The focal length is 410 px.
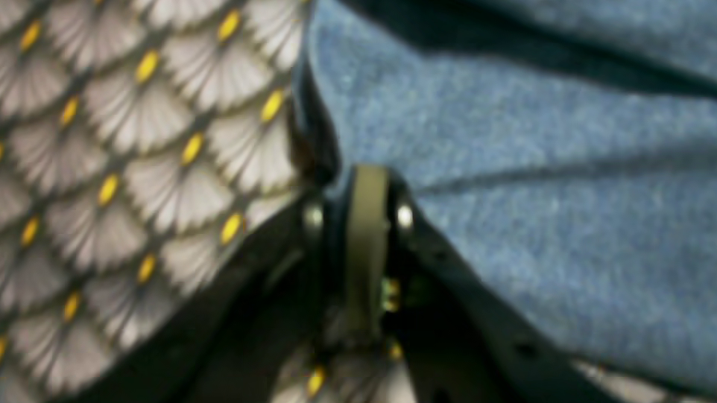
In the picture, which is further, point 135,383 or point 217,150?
point 217,150

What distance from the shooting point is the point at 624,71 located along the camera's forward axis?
11.6cm

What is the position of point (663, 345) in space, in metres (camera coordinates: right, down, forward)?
(0.082, 0.039, 0.108)

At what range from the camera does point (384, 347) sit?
4.60 inches

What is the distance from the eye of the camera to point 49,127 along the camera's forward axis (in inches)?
4.72

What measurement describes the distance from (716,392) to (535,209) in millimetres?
69

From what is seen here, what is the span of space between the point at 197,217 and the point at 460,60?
0.291 feet

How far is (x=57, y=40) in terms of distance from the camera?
12.1 centimetres

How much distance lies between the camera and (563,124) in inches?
4.53

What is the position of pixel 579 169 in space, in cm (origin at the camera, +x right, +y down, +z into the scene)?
(6.1, -0.9, 11.3)

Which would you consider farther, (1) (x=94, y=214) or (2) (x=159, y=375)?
(1) (x=94, y=214)

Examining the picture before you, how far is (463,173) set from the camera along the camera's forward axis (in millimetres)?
114

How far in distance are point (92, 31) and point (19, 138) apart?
0.039 meters

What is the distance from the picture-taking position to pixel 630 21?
112 millimetres

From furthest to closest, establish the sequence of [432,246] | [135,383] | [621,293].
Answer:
[621,293]
[432,246]
[135,383]

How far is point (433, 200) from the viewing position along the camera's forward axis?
4.44 inches

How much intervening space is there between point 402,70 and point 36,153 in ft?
0.368

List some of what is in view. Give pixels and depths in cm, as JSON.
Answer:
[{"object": "blue fabric", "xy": [569, 262], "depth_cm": 11.2}]
